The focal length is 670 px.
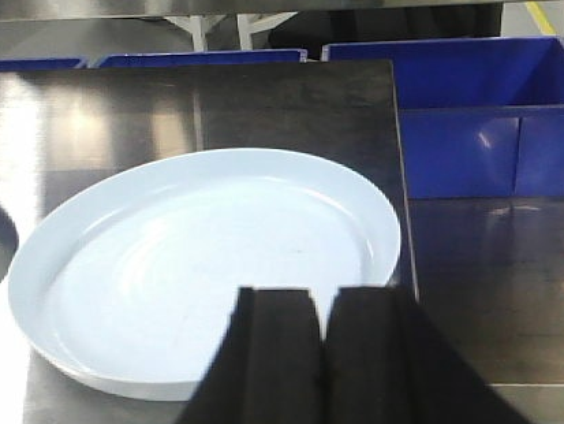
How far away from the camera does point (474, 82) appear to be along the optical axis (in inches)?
46.00

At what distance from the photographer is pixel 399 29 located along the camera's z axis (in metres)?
1.300

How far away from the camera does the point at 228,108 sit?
52.1 centimetres

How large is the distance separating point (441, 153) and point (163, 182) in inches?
29.23

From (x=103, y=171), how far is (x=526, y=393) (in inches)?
21.89

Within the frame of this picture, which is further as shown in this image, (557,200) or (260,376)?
(557,200)

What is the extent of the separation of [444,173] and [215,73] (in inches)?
23.59

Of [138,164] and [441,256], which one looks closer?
[138,164]

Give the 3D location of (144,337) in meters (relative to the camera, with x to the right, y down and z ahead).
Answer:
(-0.062, 0.056, 0.317)

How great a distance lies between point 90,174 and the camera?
0.449 m

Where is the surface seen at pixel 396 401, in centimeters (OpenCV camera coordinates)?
(1.5, 2.4, 8.9)

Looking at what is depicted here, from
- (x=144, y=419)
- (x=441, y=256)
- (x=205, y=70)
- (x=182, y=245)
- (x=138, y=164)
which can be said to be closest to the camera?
(x=144, y=419)

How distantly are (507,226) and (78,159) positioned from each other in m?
0.745

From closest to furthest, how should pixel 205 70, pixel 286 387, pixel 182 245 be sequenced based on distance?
pixel 286 387, pixel 182 245, pixel 205 70

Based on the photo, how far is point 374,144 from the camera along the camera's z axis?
1.485ft

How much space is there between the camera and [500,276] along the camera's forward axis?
3.090 feet

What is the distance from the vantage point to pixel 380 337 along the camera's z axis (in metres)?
0.100

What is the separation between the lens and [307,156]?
390 mm

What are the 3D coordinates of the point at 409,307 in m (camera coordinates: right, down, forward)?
(0.020, 0.015, 0.106)

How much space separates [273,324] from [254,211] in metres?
0.283

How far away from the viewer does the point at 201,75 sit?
57.6 cm

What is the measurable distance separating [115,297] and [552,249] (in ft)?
2.585
